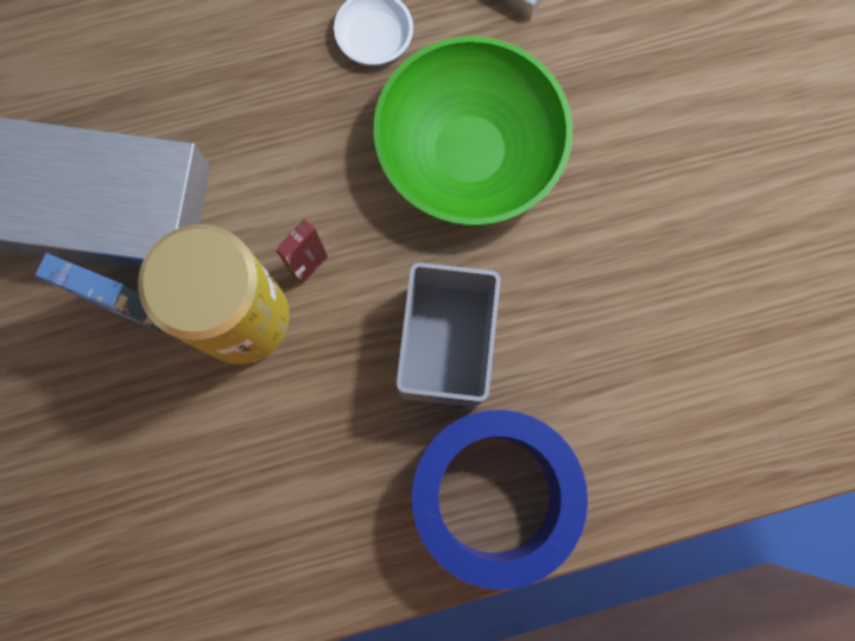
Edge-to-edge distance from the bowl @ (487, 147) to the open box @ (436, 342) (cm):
3.5 cm
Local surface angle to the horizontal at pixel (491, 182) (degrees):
25 deg
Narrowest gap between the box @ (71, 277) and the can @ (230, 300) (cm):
1.7 cm
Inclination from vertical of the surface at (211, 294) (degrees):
90 deg
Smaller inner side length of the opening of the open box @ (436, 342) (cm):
5.2 cm
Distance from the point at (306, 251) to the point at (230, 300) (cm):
9.0 cm
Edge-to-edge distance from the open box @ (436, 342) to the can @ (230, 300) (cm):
8.2 cm
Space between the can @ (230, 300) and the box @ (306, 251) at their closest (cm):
1.2 cm
